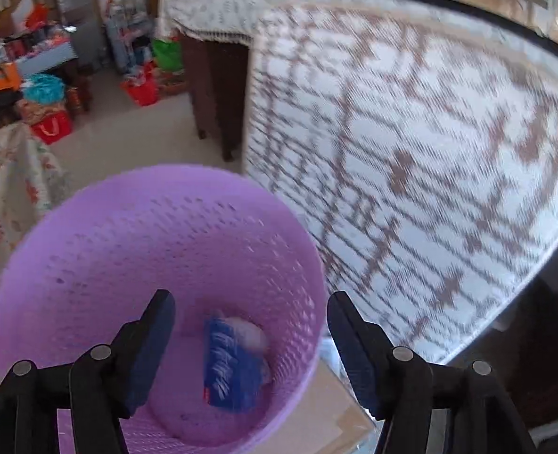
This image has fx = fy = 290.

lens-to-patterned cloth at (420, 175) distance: 9.0 inches
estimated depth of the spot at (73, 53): 72.4 inches
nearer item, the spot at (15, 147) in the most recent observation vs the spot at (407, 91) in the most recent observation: the spot at (407, 91) in the most recent observation
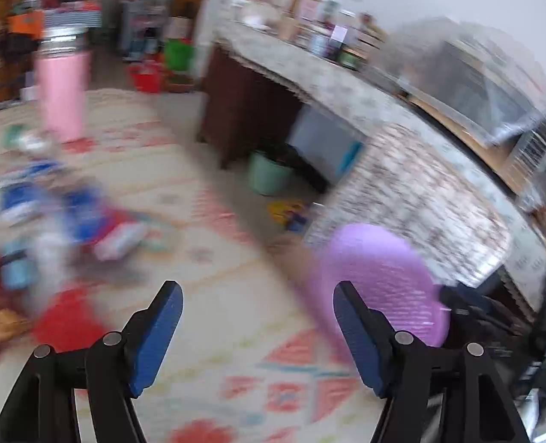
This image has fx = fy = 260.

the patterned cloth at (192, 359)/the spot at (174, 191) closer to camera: the patterned cloth at (192, 359)
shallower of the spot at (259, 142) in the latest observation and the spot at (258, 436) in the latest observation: the spot at (258, 436) in the latest observation
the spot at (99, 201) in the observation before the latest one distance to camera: 7.6 inches
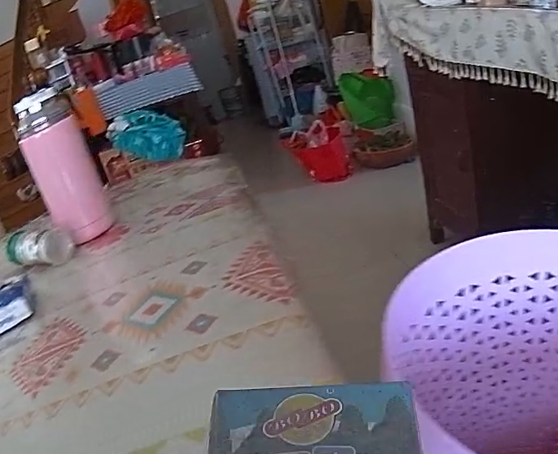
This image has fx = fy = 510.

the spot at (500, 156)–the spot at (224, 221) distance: 46.1 inches
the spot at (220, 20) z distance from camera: 188.8 inches
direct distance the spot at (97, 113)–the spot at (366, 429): 117.6 inches
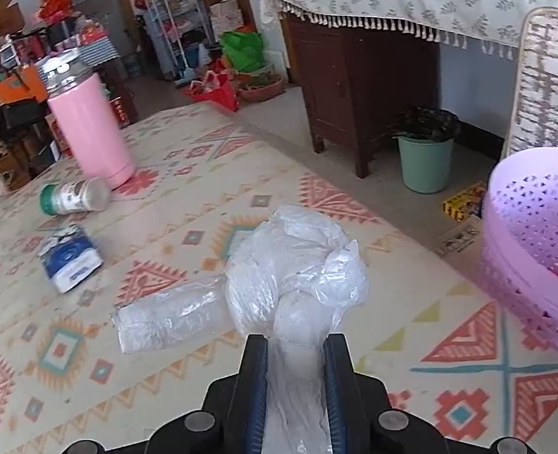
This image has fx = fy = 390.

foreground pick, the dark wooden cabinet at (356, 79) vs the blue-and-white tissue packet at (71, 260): the blue-and-white tissue packet
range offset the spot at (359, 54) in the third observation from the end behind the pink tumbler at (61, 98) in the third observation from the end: 25.9 inches
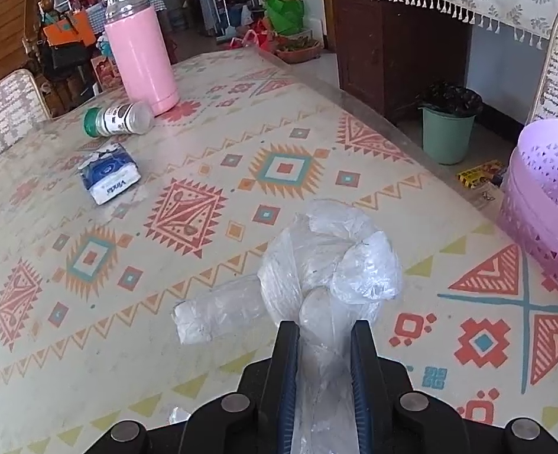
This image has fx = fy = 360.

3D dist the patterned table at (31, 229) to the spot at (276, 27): 110.2 inches
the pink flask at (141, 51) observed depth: 15.4 inches
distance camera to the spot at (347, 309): 4.4 inches
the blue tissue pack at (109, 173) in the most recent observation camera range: 12.8 inches
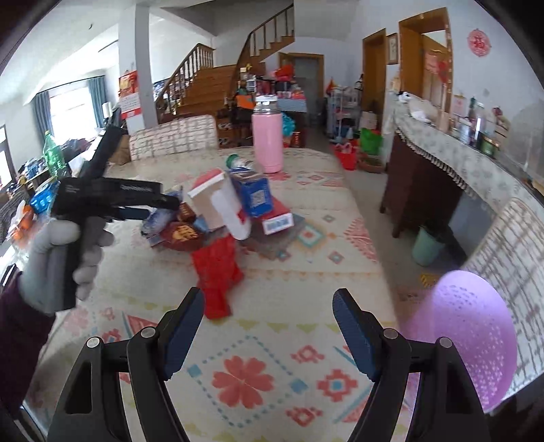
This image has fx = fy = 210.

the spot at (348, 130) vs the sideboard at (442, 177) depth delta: 88.0 inches
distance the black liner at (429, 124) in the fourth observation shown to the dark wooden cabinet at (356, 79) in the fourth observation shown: 13.6 inches
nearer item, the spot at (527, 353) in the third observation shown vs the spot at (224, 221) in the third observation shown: the spot at (527, 353) in the third observation shown
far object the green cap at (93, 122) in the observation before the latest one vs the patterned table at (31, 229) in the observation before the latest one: the green cap
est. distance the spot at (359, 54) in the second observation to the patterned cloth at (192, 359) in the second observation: 46.2 inches
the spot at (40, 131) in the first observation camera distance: 71.0 inches
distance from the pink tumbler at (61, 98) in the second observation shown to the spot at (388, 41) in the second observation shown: 42.2 inches
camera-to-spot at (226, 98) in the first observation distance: 50.3 inches
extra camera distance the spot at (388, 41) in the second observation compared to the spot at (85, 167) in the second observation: 19.6 inches
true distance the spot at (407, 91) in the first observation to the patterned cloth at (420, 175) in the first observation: 2.9 inches
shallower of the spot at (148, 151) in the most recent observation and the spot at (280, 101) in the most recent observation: the spot at (148, 151) in the most recent observation
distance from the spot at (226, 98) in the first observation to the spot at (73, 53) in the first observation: 79.7 inches
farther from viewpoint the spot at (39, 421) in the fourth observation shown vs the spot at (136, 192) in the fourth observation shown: the spot at (136, 192) in the fourth observation shown
